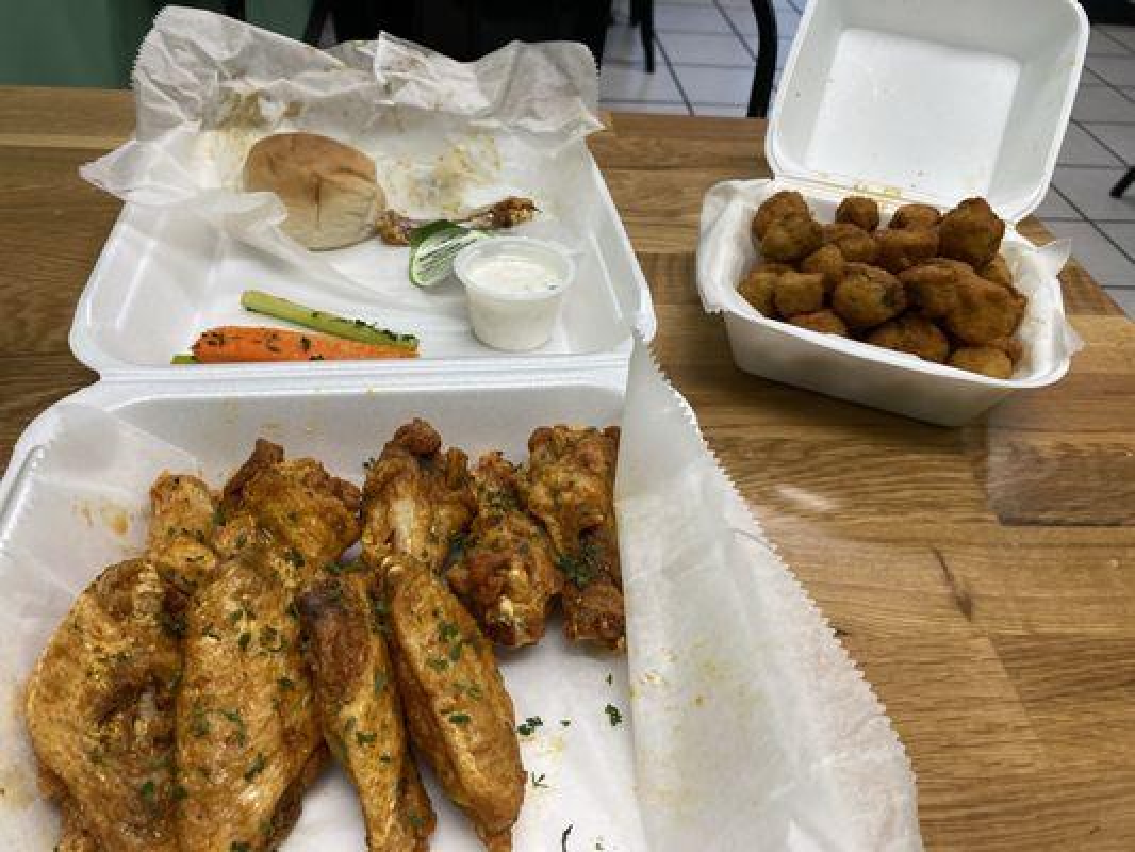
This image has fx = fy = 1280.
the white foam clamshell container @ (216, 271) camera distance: 52.6 cm
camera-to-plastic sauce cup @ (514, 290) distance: 49.5 cm
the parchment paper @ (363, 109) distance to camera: 59.7 cm
